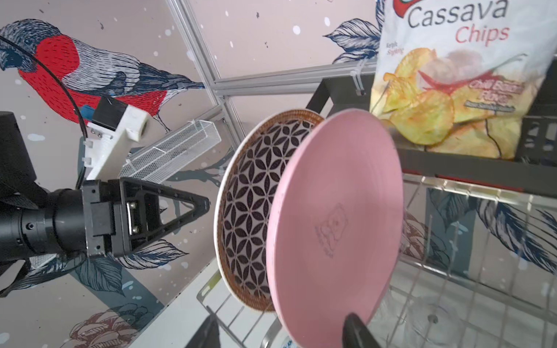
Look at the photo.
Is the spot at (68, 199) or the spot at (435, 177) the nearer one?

the spot at (68, 199)

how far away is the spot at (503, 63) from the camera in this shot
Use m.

0.229 m

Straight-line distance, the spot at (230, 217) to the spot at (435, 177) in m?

0.233 m

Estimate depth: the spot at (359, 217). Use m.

0.243 m

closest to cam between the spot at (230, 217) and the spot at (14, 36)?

the spot at (230, 217)

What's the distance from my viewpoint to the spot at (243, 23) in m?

0.565 m

